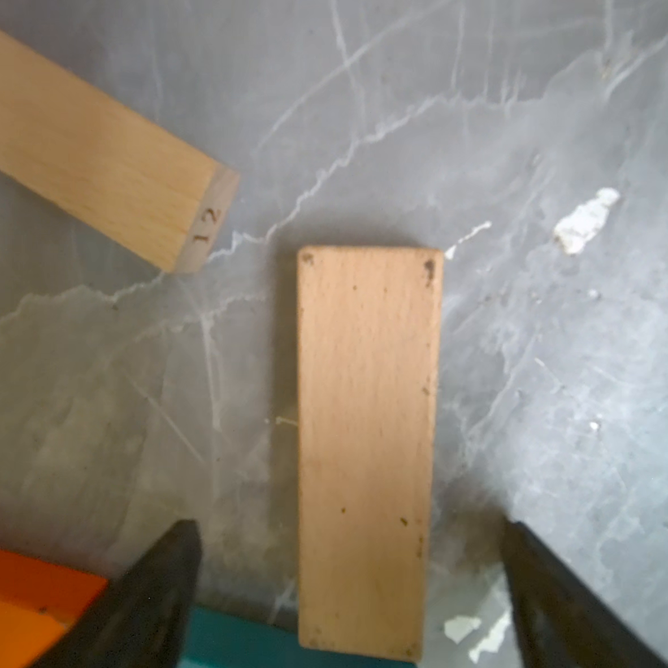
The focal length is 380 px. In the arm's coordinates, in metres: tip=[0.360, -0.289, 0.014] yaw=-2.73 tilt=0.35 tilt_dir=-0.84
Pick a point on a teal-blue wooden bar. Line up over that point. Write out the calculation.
Teal-blue wooden bar: pixel (231, 646)
Spot straight below the gripper: (343, 543)
Error right in the picture ≈ -0.029 m
Error up in the picture ≈ -0.028 m
Picture right, in the arm's axes = (cos(yaw), sin(yaw)) = (cos(-2.73), sin(-2.73)) = (-0.916, -0.400)
Picture up, in the arm's axes = (-sin(yaw), cos(yaw)) = (0.400, -0.916)
Move = error right × picture right + error up × picture up = -0.029 × (-0.916, -0.400) + (-0.028) × (0.400, -0.916) = (0.015, 0.037) m
Goal = tip + move = (0.360, -0.289) + (0.015, 0.037) = (0.375, -0.252) m
Distance to move = √(0.015² + 0.037²) = 0.040 m
Lined up before moving (within 0.02 m)? 0.040 ≥ 0.02, so no
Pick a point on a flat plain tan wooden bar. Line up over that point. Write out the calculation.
Flat plain tan wooden bar: pixel (367, 453)
Spot straight below the gripper: (343, 543)
Error right in the picture ≈ 0.006 m
Error up in the picture ≈ 0.026 m
Picture right, in the arm's axes = (cos(yaw), sin(yaw)) = (cos(-2.73), sin(-2.73)) = (-0.916, -0.400)
Picture up, in the arm's axes = (-sin(yaw), cos(yaw)) = (0.400, -0.916)
Move = error right × picture right + error up × picture up = 0.006 × (-0.916, -0.400) + 0.026 × (0.400, -0.916) = (0.005, -0.026) m
Goal = tip + move = (0.360, -0.289) + (0.005, -0.026) = (0.365, -0.315) m
Distance to move = √(0.005² + (-0.026)²) = 0.026 m
Lined up before moving (within 0.02 m)? 0.026 ≥ 0.02, so no
